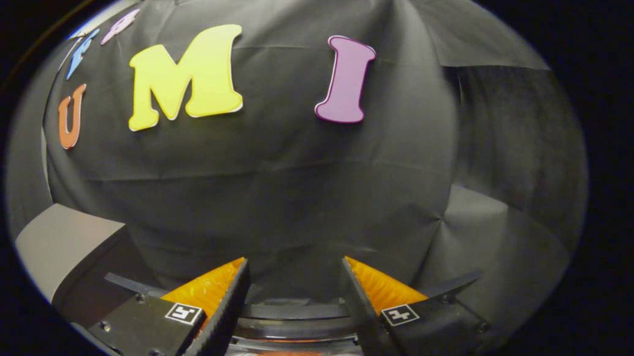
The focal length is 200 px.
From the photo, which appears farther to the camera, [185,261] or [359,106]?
[185,261]

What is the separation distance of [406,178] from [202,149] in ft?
1.90

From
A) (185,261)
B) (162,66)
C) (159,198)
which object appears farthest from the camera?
(185,261)

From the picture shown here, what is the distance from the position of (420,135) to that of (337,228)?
437mm

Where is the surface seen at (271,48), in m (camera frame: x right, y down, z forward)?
(-0.101, -0.376, 0.378)

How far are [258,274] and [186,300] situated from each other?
2.420 feet

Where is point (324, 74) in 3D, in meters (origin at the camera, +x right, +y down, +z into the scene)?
(0.024, -0.304, 0.439)

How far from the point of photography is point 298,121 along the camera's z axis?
0.48 m

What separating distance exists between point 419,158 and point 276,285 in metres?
0.79

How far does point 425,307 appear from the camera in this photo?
0.206 ft

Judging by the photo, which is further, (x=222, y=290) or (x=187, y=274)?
(x=187, y=274)

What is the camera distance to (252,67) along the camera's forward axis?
0.39m

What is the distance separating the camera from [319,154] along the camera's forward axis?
21.21 inches

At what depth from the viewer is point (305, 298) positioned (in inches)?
31.29

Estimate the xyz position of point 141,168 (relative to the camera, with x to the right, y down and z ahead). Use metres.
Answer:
(-0.524, -0.041, 0.418)

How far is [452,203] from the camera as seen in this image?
489mm

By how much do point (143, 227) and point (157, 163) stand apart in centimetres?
32.6

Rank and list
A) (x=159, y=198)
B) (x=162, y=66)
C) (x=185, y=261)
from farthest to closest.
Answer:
(x=185, y=261) > (x=159, y=198) > (x=162, y=66)

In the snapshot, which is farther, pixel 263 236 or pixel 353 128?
pixel 263 236

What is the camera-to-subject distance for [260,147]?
488 mm

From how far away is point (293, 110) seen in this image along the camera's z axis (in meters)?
0.47

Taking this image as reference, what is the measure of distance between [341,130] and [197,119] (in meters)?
0.38

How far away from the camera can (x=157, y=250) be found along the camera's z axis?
0.54m
